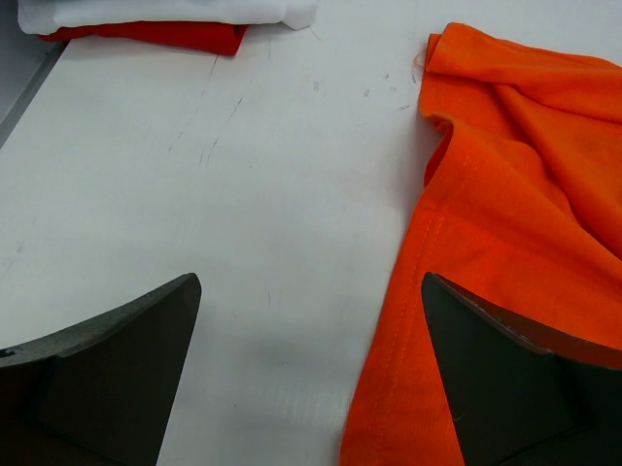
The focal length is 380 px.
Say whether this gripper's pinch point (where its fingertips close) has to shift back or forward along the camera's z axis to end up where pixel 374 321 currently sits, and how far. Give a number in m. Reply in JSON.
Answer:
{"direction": "forward", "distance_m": 0.050}

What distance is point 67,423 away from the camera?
0.071 m

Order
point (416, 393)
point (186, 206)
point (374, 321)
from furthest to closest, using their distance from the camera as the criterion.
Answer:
point (186, 206) > point (374, 321) > point (416, 393)

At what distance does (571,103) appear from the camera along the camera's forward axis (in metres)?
0.259

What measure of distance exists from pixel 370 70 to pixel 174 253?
19.0cm

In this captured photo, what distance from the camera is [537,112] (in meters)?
0.252

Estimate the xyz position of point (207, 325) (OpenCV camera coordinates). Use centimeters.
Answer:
(-5.6, 4.6, 20.1)

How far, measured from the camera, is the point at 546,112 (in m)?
0.258

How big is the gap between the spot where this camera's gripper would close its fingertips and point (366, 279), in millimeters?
68

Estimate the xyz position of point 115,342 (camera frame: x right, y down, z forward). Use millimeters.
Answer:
(-46, 24, 88)

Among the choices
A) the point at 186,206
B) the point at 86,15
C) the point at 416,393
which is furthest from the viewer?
the point at 86,15

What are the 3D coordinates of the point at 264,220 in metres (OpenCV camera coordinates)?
(-0.029, -0.011, 0.227)

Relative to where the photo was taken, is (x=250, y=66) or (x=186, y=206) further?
(x=250, y=66)

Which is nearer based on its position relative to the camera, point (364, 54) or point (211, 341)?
point (211, 341)

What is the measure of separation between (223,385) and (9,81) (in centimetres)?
28.1

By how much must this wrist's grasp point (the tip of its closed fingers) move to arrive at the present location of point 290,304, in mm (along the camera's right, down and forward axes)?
(-11, 18, 55)

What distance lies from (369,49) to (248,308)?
21.6 cm

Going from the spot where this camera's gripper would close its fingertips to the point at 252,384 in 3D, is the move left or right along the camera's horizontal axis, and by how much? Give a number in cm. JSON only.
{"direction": "left", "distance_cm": 2.9}

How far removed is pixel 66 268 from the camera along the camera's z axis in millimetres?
216

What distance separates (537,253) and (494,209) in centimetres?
3.7

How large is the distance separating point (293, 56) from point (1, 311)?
24.9 centimetres

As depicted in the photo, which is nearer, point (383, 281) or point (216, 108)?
point (383, 281)

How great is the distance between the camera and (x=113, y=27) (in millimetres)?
281

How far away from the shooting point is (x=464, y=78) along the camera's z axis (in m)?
0.271

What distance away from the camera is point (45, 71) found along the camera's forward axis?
0.293 m

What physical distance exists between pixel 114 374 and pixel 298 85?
0.237 meters

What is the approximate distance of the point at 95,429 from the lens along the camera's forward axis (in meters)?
0.080
